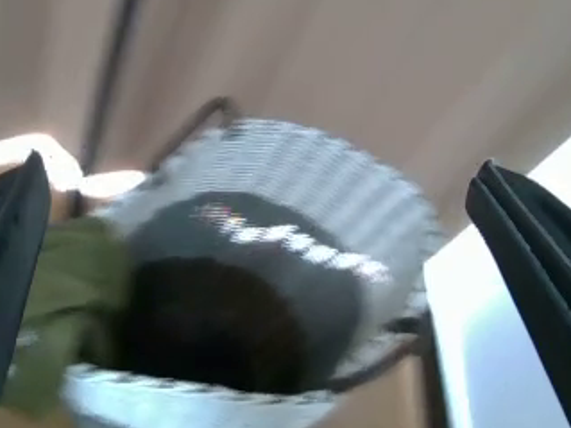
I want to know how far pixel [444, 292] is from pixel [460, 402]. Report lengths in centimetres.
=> 22.0 centimetres.
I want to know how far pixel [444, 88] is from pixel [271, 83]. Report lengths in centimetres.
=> 32.7 centimetres.
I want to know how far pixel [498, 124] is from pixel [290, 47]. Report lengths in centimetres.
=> 38.9 centimetres.
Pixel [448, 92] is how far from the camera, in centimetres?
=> 113.5 centimetres.
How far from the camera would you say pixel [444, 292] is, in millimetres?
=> 1223 millimetres.
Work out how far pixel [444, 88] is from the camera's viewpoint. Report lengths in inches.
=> 44.3 inches.
